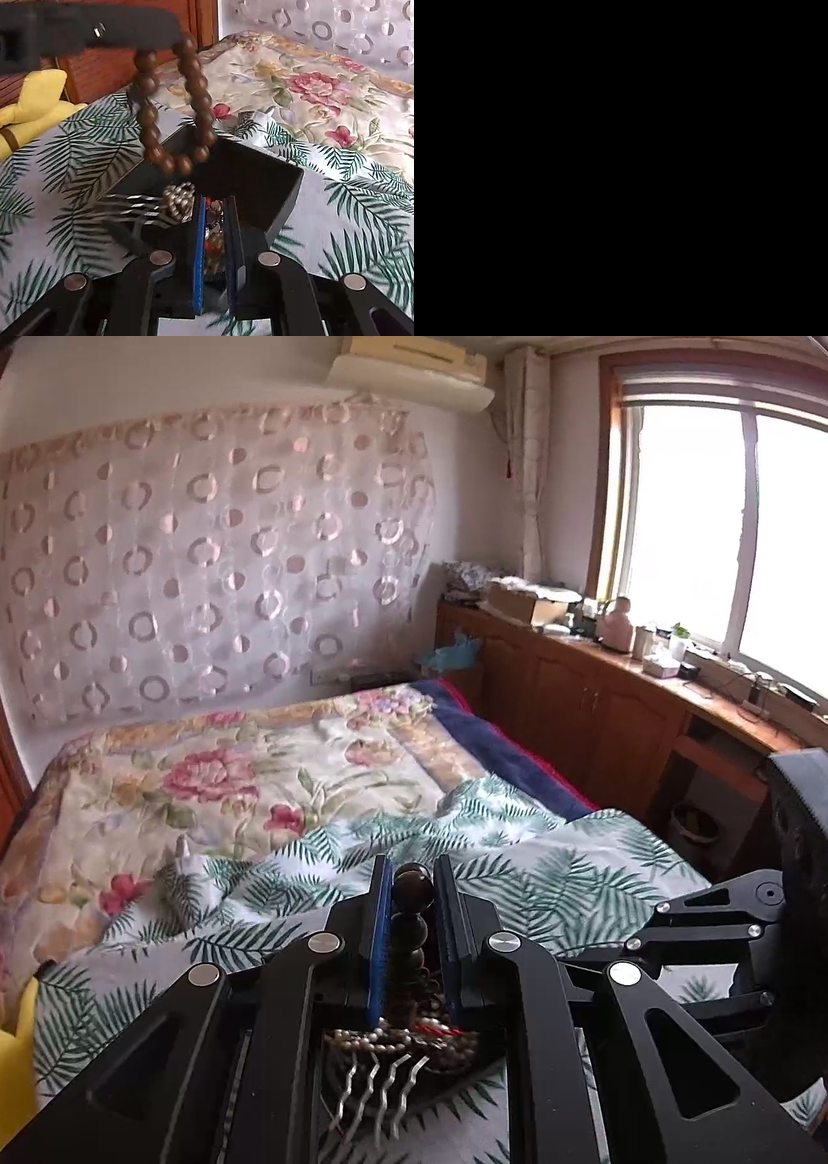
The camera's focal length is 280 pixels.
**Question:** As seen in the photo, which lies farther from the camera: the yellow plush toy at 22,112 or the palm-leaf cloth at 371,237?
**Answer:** the yellow plush toy

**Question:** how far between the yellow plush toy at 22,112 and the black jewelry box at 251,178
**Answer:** 22.6 in

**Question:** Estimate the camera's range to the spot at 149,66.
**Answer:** 4.9 in

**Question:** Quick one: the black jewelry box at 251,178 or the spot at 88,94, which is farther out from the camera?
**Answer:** the spot at 88,94

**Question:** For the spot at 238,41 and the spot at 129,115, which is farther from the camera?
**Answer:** the spot at 238,41

